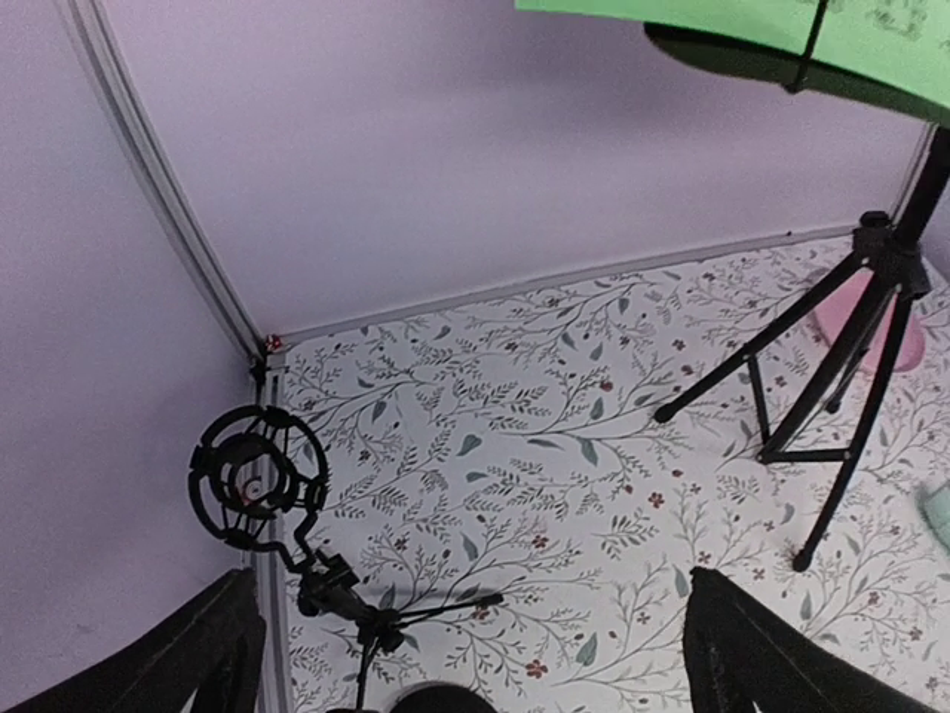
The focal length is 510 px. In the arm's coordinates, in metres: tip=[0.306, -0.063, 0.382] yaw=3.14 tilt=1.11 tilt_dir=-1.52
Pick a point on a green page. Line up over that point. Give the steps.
Green page: pixel (855, 28)
Where the gripper would land: (514, 669)
Gap right in the image ≈ 0.169 m
Gap up in the image ≈ 0.174 m
Image right, in the arm's axes = (cos(yaw), sin(yaw)) = (cos(3.14), sin(3.14)) = (-1.000, 0.002)
Image up, in the arm's axes = (-sin(yaw), cos(yaw)) = (-0.002, -1.000)
Move = gap right * image right + gap up * image up = 0.169 * (-1.000, 0.002) + 0.174 * (-0.002, -1.000) = (-0.169, -0.174) m
Target = tip + move = (0.306, -0.063) + (-0.169, -0.174) = (0.137, -0.237) m
Length of the move = sqrt((-0.169)^2 + (-0.174)^2) = 0.243 m
Lined up to begin with (within 0.02 m)? 0.243 >= 0.02, so no
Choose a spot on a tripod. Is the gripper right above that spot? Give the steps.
Tripod: pixel (885, 248)
Where the gripper would land: (514, 669)
Gap right in the image ≈ 0.270 m
Gap up in the image ≈ 0.193 m
Image right, in the arm's axes = (cos(yaw), sin(yaw)) = (cos(3.14), sin(3.14)) = (-1.000, 0.002)
Image up, in the arm's axes = (-sin(yaw), cos(yaw)) = (-0.002, -1.000)
Move = gap right * image right + gap up * image up = 0.270 * (-1.000, 0.002) + 0.193 * (-0.002, -1.000) = (-0.270, -0.192) m
Target = tip + move = (0.306, -0.063) + (-0.270, -0.192) = (0.036, -0.255) m
Length of the move = sqrt((-0.270)^2 + (-0.192)^2) = 0.331 m
Lined up (within 0.02 m)? 0.331 >= 0.02, so no
